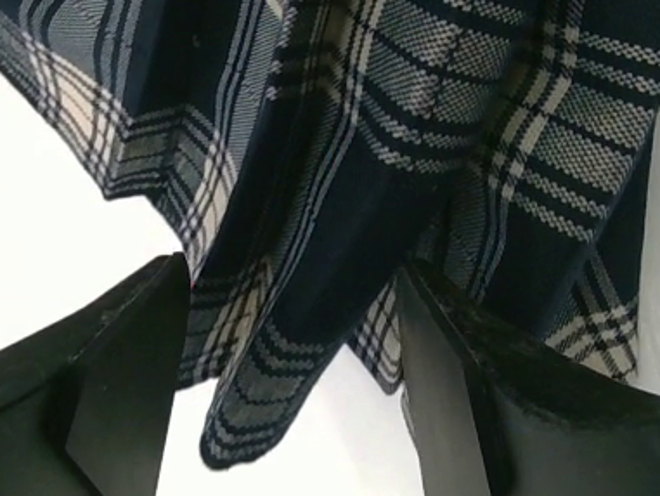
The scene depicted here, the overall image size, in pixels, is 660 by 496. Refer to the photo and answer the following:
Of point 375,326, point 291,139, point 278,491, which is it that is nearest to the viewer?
point 291,139

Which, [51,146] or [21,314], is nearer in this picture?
[51,146]

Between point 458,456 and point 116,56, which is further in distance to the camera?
point 116,56

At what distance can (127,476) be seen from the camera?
4.31 inches

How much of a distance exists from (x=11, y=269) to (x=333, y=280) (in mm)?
273

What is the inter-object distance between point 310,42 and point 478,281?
2.64 inches

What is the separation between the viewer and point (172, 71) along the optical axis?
194 millimetres

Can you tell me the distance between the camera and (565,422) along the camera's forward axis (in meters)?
0.059

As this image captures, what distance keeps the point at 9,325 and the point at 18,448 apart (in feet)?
1.115

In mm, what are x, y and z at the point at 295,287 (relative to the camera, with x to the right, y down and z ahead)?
(-7, 8, 146)

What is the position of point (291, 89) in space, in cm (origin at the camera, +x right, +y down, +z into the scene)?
(-0.8, -3.4, 14.3)

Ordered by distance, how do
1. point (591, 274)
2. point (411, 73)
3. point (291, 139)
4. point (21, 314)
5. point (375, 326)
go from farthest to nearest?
point (21, 314)
point (375, 326)
point (591, 274)
point (291, 139)
point (411, 73)

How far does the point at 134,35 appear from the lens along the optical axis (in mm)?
180

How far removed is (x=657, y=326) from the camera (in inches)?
7.12

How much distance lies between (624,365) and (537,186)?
7.1cm

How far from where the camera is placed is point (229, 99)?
0.192 metres

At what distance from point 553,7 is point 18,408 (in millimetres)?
118

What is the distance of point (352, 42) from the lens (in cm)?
13.7

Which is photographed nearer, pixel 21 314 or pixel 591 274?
pixel 591 274

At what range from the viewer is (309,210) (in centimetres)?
14.8

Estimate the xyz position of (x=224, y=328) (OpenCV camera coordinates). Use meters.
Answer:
(-0.027, 0.020, 0.172)

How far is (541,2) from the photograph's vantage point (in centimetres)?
13.4

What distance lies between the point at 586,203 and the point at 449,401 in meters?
0.057
